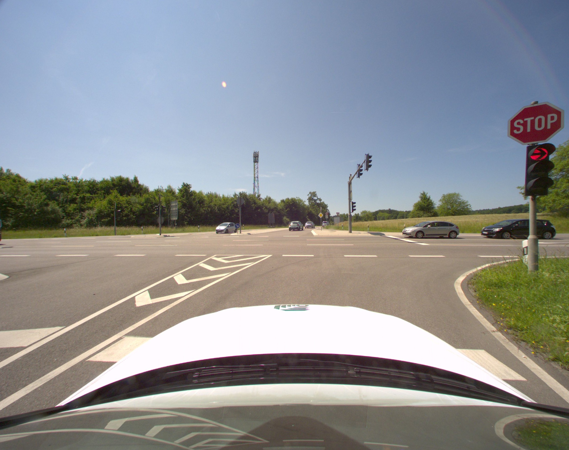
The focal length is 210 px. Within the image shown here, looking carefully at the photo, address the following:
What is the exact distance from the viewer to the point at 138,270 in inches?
285

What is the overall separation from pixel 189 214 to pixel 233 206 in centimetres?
1198

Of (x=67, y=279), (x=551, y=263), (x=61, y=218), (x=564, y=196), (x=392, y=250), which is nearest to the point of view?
(x=551, y=263)

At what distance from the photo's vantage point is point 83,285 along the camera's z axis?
5.50 metres

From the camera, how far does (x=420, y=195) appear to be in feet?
252

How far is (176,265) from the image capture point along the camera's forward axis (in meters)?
8.10

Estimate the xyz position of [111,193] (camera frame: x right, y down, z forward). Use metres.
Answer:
(-39.33, -6.71, 47.31)

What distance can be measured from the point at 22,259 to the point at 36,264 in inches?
111

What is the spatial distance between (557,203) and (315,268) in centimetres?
4321

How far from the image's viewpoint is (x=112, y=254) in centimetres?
1110

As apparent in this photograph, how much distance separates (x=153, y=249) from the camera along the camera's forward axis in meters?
13.2

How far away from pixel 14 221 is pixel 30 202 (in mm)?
3532

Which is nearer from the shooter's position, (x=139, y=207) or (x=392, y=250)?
(x=392, y=250)

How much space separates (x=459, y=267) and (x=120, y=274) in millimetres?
11144

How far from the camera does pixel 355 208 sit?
74.8 feet

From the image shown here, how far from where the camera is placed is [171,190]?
2115 inches

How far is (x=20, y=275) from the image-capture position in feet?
22.0

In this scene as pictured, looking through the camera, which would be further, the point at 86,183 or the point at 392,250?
the point at 86,183

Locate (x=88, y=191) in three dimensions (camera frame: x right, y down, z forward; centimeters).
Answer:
(-4228, -674, 4492)

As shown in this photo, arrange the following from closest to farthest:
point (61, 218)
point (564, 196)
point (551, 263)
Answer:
1. point (551, 263)
2. point (564, 196)
3. point (61, 218)

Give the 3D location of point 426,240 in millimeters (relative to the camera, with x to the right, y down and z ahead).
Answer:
(10537, 1257, 16260)

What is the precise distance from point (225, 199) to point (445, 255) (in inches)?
2126

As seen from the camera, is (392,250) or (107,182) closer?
(392,250)
